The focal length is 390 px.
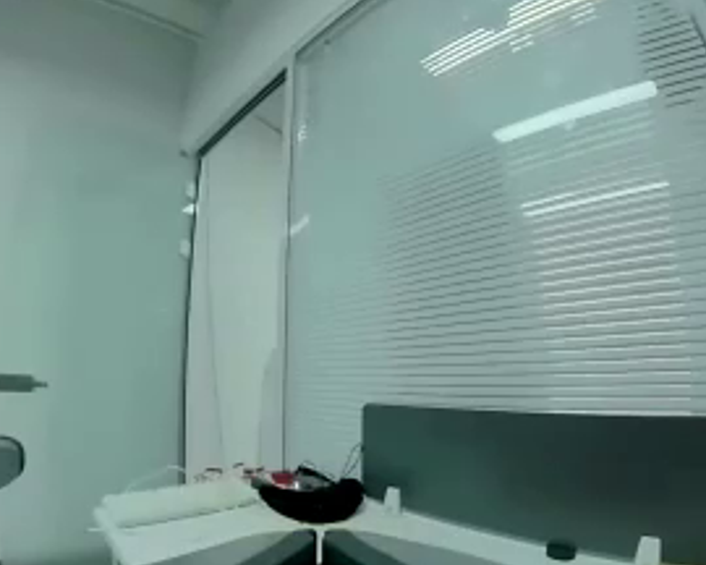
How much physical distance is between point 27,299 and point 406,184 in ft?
5.595

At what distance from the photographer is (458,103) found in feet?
3.279

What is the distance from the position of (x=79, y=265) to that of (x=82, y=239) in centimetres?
13.4

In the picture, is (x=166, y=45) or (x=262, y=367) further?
(x=166, y=45)

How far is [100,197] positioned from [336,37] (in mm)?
1369

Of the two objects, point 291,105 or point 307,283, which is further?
point 291,105

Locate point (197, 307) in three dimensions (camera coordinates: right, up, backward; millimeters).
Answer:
(-826, -122, -1998)

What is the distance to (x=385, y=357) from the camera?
99.9 centimetres

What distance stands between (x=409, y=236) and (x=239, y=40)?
5.921 ft

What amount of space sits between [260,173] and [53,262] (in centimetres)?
107.7

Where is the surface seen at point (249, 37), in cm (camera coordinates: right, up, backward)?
(-53.9, 134.2, -196.8)

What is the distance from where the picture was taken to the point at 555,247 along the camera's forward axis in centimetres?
75.5

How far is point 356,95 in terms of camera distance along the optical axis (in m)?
1.302

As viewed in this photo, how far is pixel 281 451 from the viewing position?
121.1 centimetres

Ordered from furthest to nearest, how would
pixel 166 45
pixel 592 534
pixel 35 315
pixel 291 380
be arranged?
pixel 166 45, pixel 35 315, pixel 291 380, pixel 592 534

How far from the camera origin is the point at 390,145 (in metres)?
1.140

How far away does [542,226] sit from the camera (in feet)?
2.572

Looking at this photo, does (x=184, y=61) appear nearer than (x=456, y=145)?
No

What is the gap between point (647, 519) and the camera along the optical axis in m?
0.490

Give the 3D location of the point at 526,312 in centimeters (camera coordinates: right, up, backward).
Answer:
(35.4, -5.6, -77.0)

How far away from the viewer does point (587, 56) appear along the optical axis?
2.524ft

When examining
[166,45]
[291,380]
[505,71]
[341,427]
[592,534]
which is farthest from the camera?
[166,45]

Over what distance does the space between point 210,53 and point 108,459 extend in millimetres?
2461
